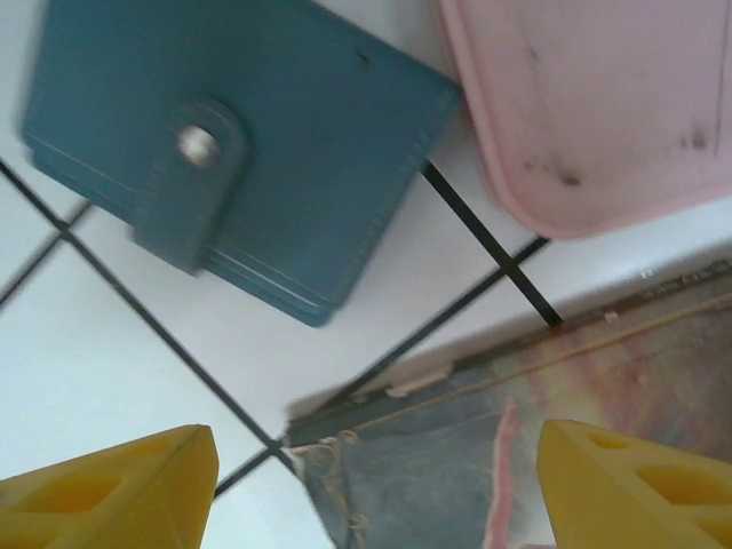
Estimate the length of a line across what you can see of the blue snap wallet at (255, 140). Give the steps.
Physical span ≈ 10.5 cm
Edges: (43, 22), (390, 216)
Span in pixels = √((390 − 43)² + (216 − 22)²) = 398 px
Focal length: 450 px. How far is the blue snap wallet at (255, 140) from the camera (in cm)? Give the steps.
Depth = focal length × physical span / span in pixels = 450 × 10.5 / 398 = 11.9 cm
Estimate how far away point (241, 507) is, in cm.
16.3
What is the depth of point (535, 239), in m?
0.130
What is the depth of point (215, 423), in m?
0.156
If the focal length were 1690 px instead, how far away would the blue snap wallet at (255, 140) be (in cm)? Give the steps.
Depth = focal length × physical span / span in pixels = 1690 × 10.5 / 398 = 44.6 cm
